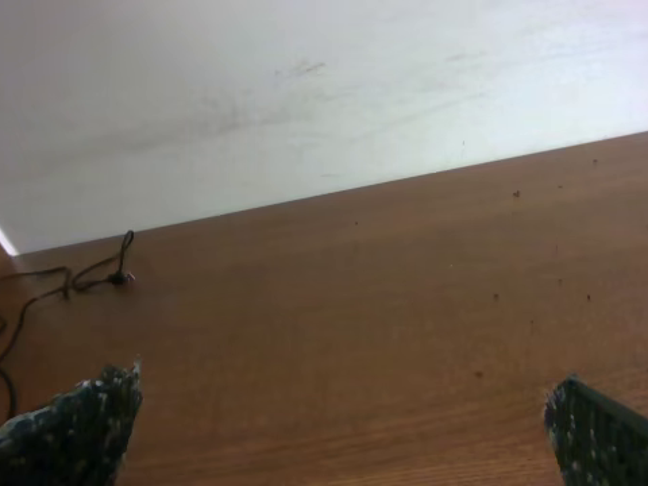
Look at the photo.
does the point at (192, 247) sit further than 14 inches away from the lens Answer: Yep.
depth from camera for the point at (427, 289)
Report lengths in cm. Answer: The point at (427, 289) sits about 39.4 centimetres away.
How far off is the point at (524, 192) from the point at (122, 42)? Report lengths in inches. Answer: approx 20.6 inches
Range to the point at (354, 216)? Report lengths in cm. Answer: Roughly 55.1 centimetres from the viewpoint.
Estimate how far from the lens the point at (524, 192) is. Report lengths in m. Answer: 0.504 metres, roughly.
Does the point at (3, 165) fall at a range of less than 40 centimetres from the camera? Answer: Nope.
